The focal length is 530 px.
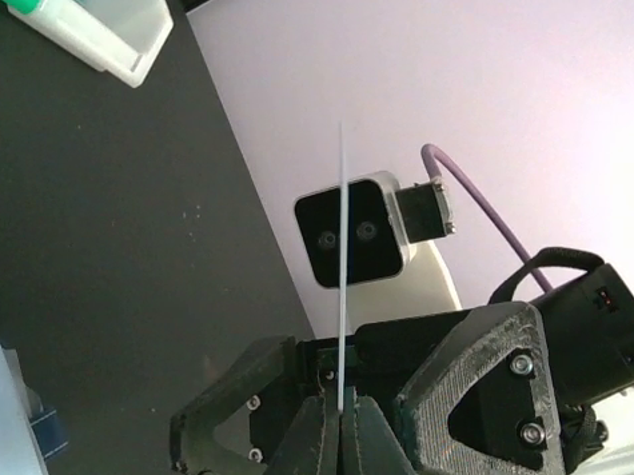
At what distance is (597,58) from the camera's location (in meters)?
0.731

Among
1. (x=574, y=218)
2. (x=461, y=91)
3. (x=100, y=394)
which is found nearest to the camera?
(x=100, y=394)

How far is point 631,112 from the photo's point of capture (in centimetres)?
71.6

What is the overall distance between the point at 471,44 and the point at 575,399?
0.659 m

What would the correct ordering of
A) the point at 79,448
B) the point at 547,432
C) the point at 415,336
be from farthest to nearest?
the point at 79,448, the point at 415,336, the point at 547,432

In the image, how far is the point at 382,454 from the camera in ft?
0.222

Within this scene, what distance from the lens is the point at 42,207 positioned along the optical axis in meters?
0.338

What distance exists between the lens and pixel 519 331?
163mm

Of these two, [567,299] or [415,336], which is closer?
[415,336]

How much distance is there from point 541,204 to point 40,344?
0.660m

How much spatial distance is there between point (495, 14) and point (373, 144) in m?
0.265

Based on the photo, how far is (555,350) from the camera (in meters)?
0.241

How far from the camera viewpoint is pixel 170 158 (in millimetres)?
544

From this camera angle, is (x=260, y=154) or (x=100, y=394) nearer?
(x=100, y=394)

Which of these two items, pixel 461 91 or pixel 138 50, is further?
pixel 461 91

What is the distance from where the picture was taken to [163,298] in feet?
1.394

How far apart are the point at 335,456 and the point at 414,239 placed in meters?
0.148

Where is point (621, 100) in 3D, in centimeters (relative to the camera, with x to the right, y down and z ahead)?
(43.0, -19.3, 72.0)

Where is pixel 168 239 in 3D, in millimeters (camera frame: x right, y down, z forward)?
(-131, 2, 471)

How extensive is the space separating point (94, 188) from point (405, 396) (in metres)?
0.338

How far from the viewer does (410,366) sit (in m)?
0.198

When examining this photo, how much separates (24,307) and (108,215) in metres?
0.124

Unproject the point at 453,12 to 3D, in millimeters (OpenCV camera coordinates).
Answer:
(207, -341, 787)
